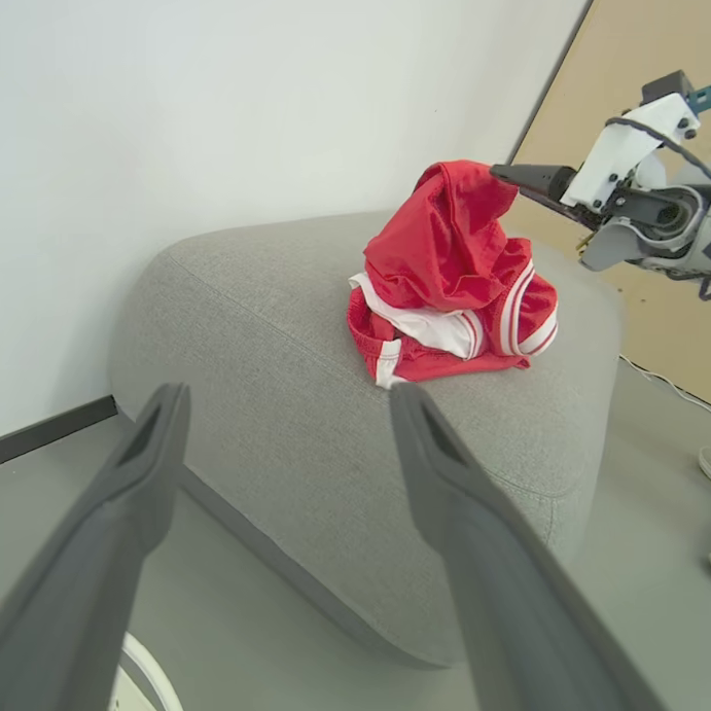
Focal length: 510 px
Check whether the width of the clothing seen at [453, 300] is under 8.7 centimetres. Return a boolean.
=> False
Work out how far the clothing seen at [453, 300] is from the camera's viewpoint. In cm, please. Reply in plain English.
=> The clothing seen at [453, 300] is at a depth of 45.7 centimetres.
